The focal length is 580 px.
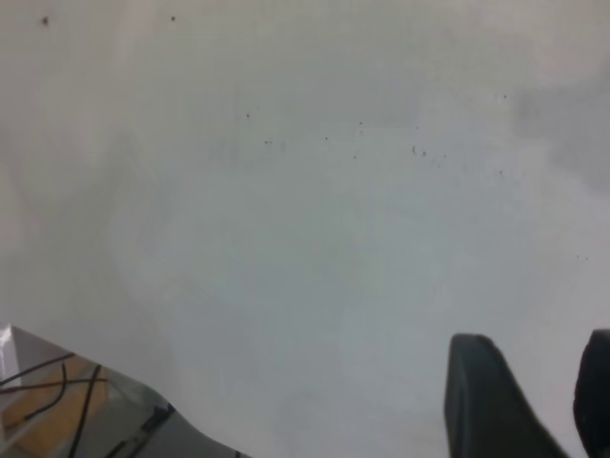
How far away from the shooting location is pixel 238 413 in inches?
15.40

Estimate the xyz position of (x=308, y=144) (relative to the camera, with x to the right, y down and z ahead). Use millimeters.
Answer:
(4, -44, 287)

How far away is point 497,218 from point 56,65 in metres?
0.252

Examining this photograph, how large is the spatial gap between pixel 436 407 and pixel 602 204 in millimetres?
143

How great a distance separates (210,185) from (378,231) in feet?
0.322

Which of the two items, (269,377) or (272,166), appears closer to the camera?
(272,166)

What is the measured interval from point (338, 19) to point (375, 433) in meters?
0.234

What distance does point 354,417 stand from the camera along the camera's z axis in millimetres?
349

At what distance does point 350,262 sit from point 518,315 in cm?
8.6

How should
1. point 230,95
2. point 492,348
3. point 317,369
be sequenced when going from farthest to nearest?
1. point 317,369
2. point 230,95
3. point 492,348

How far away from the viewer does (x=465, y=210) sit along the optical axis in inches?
10.57

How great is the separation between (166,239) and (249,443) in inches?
6.08

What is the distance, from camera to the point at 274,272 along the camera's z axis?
0.329 m

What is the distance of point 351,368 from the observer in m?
0.335

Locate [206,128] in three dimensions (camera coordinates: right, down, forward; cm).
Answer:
(-4.9, -5.6, 30.8)

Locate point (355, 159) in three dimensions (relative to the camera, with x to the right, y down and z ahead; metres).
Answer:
(0.027, -0.036, 0.281)

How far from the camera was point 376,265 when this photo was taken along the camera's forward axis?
300mm

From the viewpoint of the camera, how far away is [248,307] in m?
0.348

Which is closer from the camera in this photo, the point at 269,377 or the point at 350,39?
the point at 350,39

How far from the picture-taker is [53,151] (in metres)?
0.359

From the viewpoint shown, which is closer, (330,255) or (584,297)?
(584,297)

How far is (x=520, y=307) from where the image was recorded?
0.277 meters

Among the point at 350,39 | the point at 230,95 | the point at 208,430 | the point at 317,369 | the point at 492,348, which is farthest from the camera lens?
the point at 208,430
